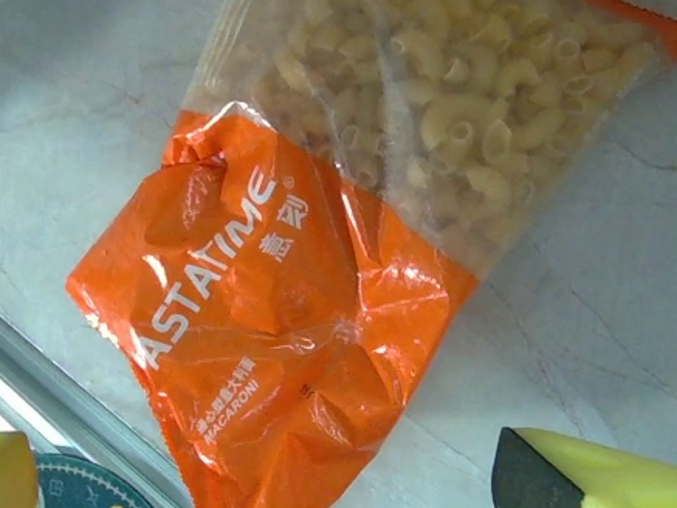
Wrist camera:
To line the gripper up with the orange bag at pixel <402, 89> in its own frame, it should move 5 centimetres to the right and 2 centimetres up.
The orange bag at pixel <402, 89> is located 16 centimetres from the end effector's fingertips.
